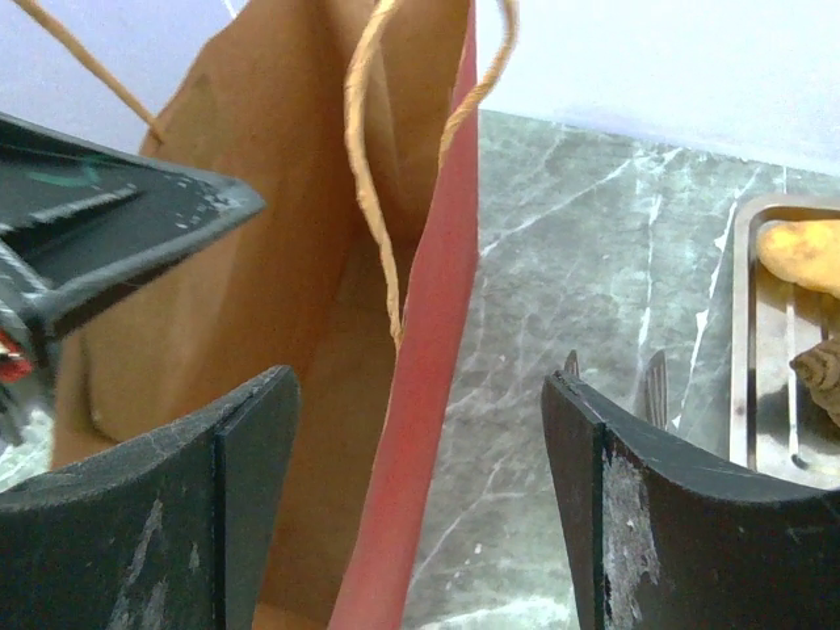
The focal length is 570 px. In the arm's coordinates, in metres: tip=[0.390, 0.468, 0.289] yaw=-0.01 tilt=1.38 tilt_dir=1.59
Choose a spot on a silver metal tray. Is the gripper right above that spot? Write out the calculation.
Silver metal tray: at (788, 442)
Spot straight below the gripper: (502, 533)
Offset right in the picture ~ 0.197 m
Offset up in the picture ~ 0.052 m
Picture right, in the arm's axes = (cos(yaw), sin(yaw)) = (cos(-0.01), sin(-0.01)) = (1.000, -0.010)
Picture up, in the arm's axes = (-sin(yaw), cos(yaw)) = (0.010, 1.000)
Move = offset right * picture right + offset up * picture up = 0.197 * (1.000, -0.010) + 0.052 * (0.010, 1.000) = (0.198, 0.050) m
Target = tip + move = (0.390, 0.468) + (0.198, 0.050) = (0.588, 0.518) m
Length of the move = sqrt(0.198**2 + 0.050**2) = 0.204 m
Lined up (within 0.02 m)? 0.204 >= 0.02, so no
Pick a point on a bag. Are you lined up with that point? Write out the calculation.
Bag: at (281, 298)
Spot straight below the gripper: (502, 533)
Offset right in the picture ~ -0.116 m
Offset up in the picture ~ 0.119 m
Picture right, in the arm's axes = (cos(yaw), sin(yaw)) = (cos(-0.01), sin(-0.01)) = (1.000, -0.010)
Picture up, in the arm's axes = (-sin(yaw), cos(yaw)) = (0.010, 1.000)
Move = offset right * picture right + offset up * picture up = -0.116 * (1.000, -0.010) + 0.119 * (0.010, 1.000) = (-0.115, 0.120) m
Target = tip + move = (0.390, 0.468) + (-0.115, 0.120) = (0.275, 0.588) m
Length of the move = sqrt((-0.115)**2 + 0.120**2) = 0.166 m
Lined up (within 0.02 m)? 0.166 >= 0.02, so no
